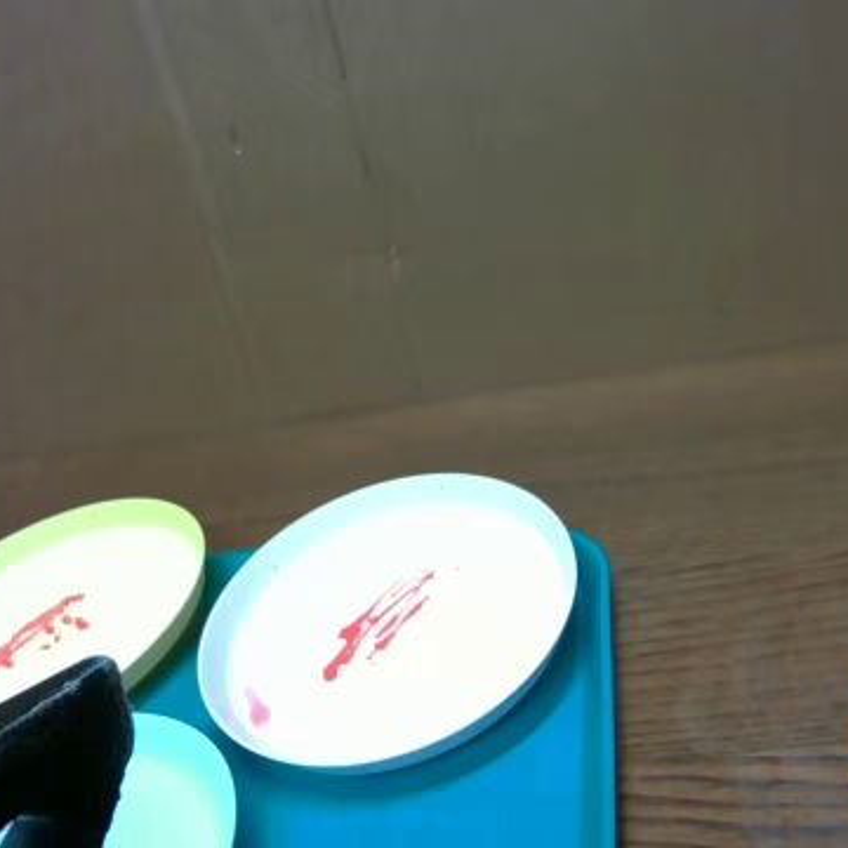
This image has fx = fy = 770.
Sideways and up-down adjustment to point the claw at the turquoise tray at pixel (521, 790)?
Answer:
1.1 centimetres to the right / 17.6 centimetres down
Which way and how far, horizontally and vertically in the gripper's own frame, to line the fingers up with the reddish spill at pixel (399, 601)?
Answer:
4.8 centimetres to the left / 17.3 centimetres down
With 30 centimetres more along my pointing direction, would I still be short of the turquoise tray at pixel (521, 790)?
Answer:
nope
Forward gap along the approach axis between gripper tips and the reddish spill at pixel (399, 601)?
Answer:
24.3 centimetres
